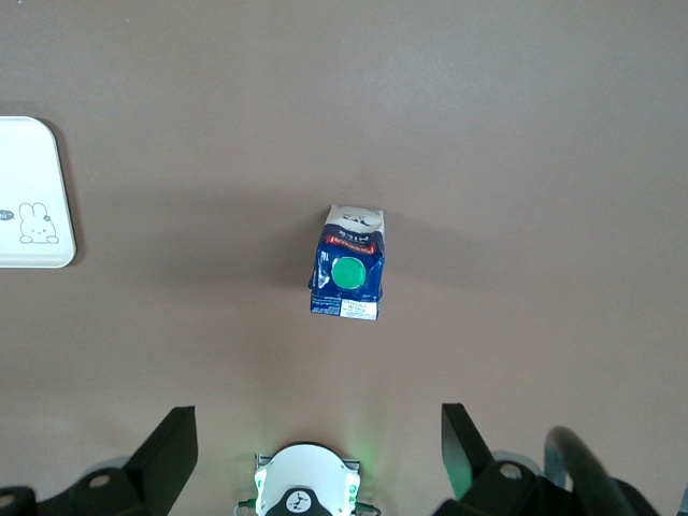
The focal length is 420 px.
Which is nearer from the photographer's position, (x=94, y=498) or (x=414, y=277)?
(x=94, y=498)

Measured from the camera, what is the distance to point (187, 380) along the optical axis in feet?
2.29

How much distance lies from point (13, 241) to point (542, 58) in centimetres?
80.5

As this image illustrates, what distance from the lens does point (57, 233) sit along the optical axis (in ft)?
2.05

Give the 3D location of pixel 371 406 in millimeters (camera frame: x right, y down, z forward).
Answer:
(42, 249, 702)

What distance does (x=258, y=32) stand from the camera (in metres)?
0.54

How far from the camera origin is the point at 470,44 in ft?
1.75

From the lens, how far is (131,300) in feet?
2.15

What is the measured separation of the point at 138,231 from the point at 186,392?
28.4cm

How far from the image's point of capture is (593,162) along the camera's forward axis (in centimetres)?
57.4

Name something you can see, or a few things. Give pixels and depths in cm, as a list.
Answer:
- milk [347,277]: 42.2 cm

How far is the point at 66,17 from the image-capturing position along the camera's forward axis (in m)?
0.54

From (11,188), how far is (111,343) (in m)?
0.28

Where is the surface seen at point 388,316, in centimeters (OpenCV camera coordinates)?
(6.6, 8.9, 65.2)

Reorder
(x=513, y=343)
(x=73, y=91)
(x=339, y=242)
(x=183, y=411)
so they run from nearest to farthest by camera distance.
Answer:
(x=183, y=411)
(x=339, y=242)
(x=73, y=91)
(x=513, y=343)

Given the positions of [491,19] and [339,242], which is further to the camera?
[491,19]

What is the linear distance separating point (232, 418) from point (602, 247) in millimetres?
654

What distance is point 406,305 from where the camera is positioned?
25.41 inches
